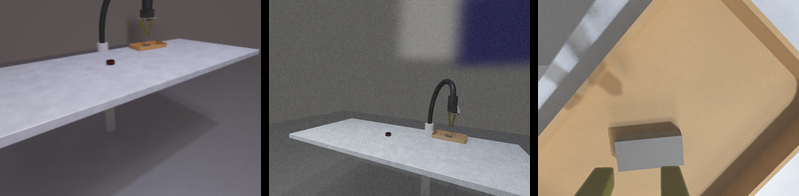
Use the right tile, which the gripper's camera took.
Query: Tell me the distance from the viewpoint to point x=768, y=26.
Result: Roughly 13.8 cm
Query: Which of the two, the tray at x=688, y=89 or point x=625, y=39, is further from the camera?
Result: The tray at x=688, y=89
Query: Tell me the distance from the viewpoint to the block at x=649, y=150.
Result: Roughly 15.6 cm
